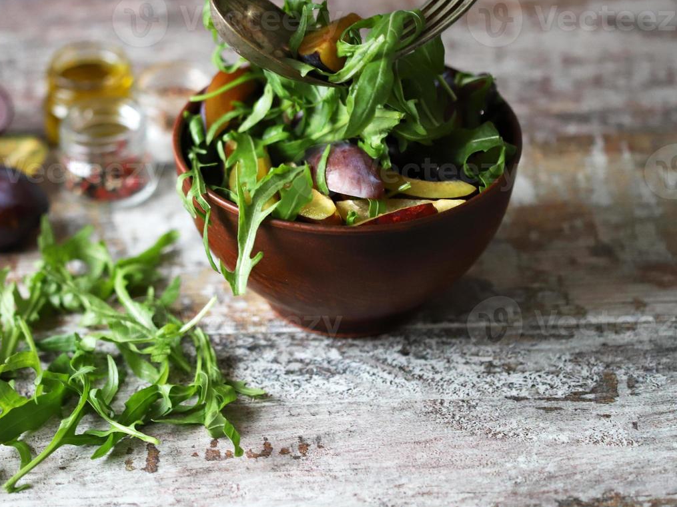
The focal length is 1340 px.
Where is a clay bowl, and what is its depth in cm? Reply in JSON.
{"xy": [361, 254], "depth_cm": 52.7}
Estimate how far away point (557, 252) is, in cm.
62.8
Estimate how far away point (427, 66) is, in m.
0.548
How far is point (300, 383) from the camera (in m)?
0.565
